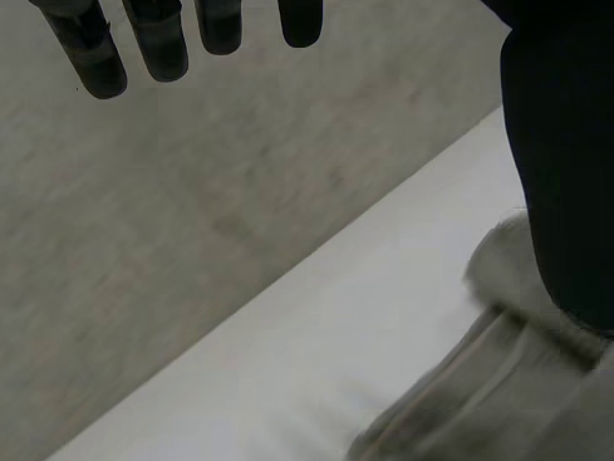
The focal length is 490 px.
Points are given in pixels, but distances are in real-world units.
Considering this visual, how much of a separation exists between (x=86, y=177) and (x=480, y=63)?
692 mm

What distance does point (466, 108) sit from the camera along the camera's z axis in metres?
0.88

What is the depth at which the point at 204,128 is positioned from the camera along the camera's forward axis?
2.289 ft

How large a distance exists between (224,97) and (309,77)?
14.0cm

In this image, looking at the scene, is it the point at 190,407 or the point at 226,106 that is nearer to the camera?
the point at 190,407

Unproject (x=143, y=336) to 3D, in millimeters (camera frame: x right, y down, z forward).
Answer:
(-219, 142, 666)

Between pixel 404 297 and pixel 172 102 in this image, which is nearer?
pixel 404 297

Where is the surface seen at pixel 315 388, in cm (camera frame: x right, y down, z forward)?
(0.7, 12.2, 38.0)

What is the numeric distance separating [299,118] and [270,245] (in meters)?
0.20

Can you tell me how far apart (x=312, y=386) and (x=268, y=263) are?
36.1cm

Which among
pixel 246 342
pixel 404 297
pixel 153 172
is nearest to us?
pixel 404 297

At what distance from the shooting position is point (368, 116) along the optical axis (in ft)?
2.63

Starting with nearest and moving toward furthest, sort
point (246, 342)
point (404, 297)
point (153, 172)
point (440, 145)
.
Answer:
point (404, 297) → point (246, 342) → point (153, 172) → point (440, 145)

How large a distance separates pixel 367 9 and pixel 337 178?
28.5 centimetres

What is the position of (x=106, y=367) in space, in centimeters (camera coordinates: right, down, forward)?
(-26.2, 17.9, 64.7)

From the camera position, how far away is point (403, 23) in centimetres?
82.6

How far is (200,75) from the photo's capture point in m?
0.70

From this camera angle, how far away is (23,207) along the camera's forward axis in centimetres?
61.2

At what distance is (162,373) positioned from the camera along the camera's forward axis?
647 mm

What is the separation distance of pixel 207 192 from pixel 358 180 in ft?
0.80

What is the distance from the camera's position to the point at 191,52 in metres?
0.69

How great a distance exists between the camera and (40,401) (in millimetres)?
618

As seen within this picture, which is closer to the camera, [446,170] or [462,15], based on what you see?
[446,170]
